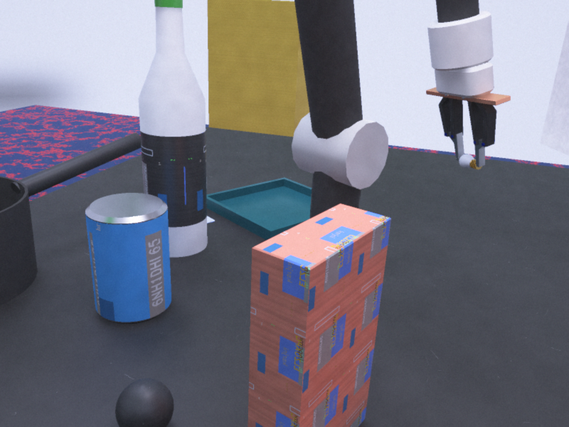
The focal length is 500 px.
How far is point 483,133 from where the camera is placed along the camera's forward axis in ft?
2.081

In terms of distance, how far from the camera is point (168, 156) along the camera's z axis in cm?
57.0

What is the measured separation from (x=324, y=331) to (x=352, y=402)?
0.096 metres

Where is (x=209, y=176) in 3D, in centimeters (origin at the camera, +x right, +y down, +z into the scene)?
(-13.8, -6.9, 92.8)

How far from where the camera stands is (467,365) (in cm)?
44.7

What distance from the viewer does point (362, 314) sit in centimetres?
32.2

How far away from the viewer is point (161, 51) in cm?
55.1

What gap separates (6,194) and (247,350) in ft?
1.139

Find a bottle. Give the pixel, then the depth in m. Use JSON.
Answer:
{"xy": [175, 134], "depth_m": 0.562}

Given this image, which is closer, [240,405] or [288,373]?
[288,373]

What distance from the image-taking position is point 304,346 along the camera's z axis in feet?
0.879

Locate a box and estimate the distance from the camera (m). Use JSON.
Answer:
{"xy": [316, 319], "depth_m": 0.270}

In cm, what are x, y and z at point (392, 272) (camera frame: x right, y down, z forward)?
(13.0, 7.1, 60.4)

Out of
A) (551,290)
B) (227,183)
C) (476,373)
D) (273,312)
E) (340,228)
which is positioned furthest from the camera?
(227,183)

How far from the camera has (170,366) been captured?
42.7cm

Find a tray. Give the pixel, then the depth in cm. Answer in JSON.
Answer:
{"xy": [264, 206], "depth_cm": 78.4}

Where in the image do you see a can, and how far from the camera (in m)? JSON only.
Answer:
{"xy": [129, 256], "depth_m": 0.453}

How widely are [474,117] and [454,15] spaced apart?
0.422 feet

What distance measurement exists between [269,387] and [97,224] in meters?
0.235

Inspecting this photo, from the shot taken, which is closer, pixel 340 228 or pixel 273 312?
pixel 273 312

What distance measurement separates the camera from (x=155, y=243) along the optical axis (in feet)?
1.522
